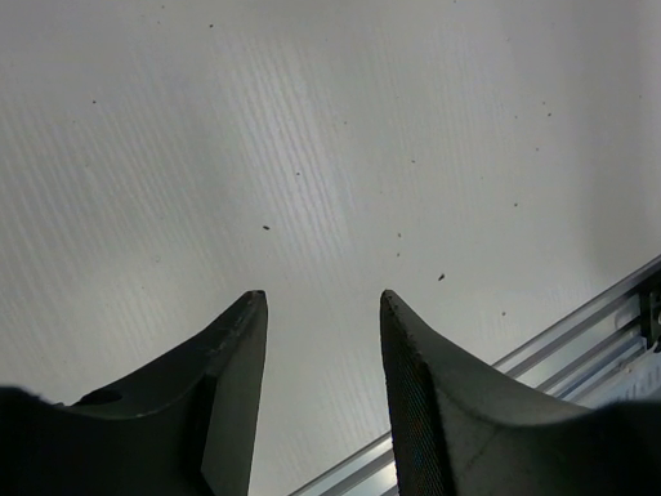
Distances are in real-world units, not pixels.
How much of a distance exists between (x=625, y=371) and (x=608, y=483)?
1.545ft

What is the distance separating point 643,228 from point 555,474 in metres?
0.430

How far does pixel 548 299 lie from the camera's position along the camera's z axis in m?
0.369

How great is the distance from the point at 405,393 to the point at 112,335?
17.2cm

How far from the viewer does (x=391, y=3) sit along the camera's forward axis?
253 millimetres

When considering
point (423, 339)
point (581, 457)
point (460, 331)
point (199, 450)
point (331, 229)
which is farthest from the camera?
point (460, 331)

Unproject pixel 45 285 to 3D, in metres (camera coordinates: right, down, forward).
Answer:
(-0.121, 0.016, 0.209)

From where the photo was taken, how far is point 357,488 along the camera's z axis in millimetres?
323

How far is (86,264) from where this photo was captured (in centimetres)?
21.4

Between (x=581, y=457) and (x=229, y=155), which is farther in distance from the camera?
(x=229, y=155)

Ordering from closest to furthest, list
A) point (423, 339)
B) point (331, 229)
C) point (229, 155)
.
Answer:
1. point (423, 339)
2. point (229, 155)
3. point (331, 229)

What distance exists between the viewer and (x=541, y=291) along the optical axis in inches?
14.31

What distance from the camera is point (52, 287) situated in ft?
0.690

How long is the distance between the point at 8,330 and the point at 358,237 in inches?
6.77

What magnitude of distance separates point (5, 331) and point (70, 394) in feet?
0.134

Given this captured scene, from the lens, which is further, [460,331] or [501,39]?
[460,331]

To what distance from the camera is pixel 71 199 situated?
0.674ft

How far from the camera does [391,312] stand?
0.410 feet

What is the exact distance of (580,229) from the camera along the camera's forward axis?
0.368 meters

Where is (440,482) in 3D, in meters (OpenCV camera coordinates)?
(0.015, 0.032, 0.070)

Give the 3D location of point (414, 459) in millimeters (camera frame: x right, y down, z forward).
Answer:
(15, 38, 90)

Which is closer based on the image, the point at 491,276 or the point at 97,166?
the point at 97,166

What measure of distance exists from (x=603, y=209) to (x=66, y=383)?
0.366 meters
